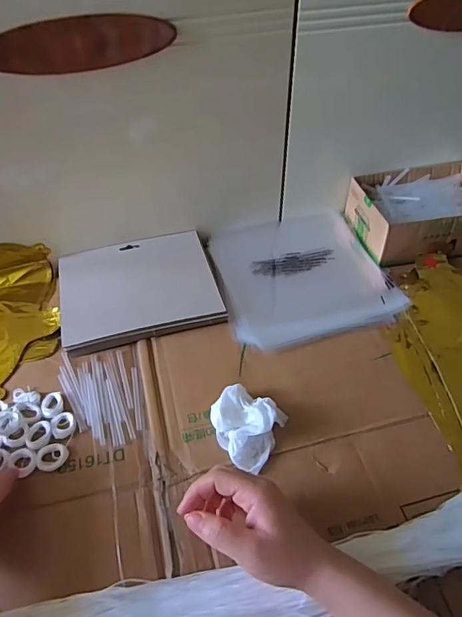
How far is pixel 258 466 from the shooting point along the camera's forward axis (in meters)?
0.440

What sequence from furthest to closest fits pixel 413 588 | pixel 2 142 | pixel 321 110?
pixel 321 110 > pixel 2 142 > pixel 413 588

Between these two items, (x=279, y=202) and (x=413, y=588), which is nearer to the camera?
(x=413, y=588)

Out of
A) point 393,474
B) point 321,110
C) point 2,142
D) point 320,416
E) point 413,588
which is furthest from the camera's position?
point 321,110

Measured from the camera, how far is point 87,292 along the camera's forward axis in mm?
591

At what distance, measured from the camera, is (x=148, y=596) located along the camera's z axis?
367 millimetres

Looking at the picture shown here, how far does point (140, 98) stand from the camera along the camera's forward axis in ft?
2.130

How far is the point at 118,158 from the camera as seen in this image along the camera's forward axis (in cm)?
67.1

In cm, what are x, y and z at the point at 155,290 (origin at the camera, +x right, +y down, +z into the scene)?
(-9.9, -2.4, 60.3)

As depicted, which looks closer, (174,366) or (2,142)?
(174,366)

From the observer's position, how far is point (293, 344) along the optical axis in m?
0.547

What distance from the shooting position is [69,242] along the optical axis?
2.205 feet

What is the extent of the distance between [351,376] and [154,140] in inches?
17.36

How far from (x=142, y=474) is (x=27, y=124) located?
46.8 cm

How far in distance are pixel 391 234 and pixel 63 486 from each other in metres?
0.480

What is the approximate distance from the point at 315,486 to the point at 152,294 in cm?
30.7

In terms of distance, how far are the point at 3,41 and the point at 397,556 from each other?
0.582 metres

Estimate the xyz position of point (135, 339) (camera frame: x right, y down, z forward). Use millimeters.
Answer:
(-115, 37, 555)

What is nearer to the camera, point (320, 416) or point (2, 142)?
point (320, 416)

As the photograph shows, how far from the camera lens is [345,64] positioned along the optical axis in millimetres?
645

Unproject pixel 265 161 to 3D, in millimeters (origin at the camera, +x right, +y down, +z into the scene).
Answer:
(52, -219, 686)

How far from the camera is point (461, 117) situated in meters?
0.702

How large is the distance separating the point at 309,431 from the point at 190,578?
0.580ft
